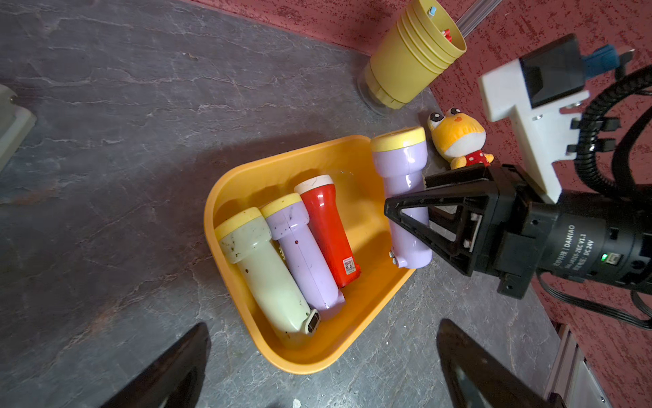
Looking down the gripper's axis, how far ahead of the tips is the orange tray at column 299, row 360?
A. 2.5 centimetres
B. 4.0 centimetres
B

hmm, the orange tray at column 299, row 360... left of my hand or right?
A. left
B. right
A

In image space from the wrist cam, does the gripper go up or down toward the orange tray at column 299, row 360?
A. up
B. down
B

